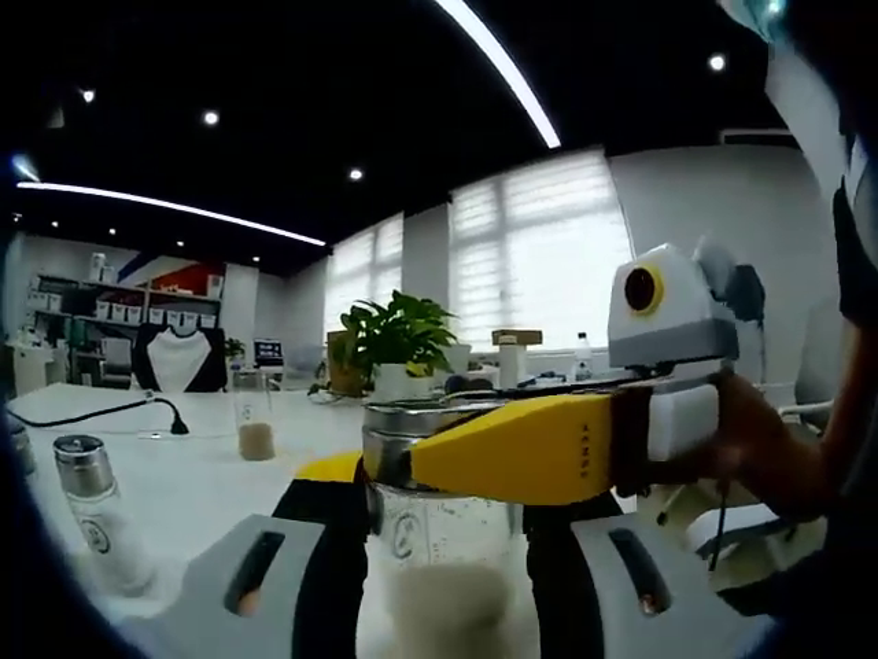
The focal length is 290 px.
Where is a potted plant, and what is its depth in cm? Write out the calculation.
Location: (394, 342)
Edge pixels: (364, 373), (432, 302)
Apparent span = sqrt((432 - 364)**2 + (373 - 302)**2) = 98 px
Real span ~ 31.4 cm
Depth = focal length * real span / apparent span = 290 * 31.4 / 98 = 92.9 cm
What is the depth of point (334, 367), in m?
1.02
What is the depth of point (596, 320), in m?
2.05
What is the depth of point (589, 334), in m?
2.08
